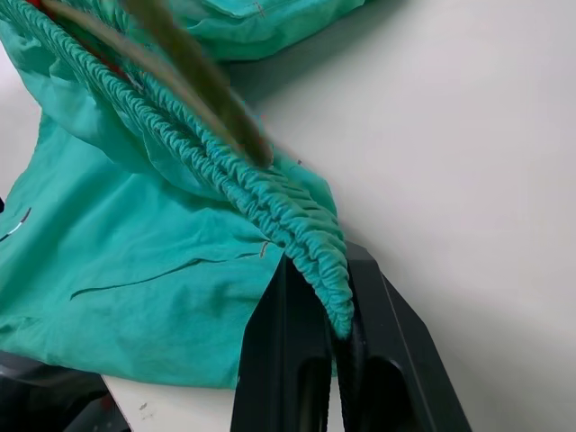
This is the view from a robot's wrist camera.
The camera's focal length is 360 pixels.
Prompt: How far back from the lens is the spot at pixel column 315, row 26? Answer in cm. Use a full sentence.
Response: In camera coordinates, the spot at pixel column 315, row 26 has a depth of 19.1 centimetres.

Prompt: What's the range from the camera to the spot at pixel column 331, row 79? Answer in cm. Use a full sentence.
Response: The distance between the lens and the spot at pixel column 331, row 79 is 20.5 centimetres.

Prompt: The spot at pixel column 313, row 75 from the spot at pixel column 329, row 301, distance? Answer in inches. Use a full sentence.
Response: A string stretched from the spot at pixel column 313, row 75 to the spot at pixel column 329, row 301 would measure 7.0 inches.

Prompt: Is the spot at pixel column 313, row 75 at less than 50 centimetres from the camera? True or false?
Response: True.

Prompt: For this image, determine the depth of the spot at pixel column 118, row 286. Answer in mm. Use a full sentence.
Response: The spot at pixel column 118, row 286 sits 163 millimetres from the camera.

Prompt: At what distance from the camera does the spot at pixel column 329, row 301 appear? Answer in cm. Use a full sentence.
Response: From where the picture was taken, the spot at pixel column 329, row 301 is about 6.4 centimetres away.

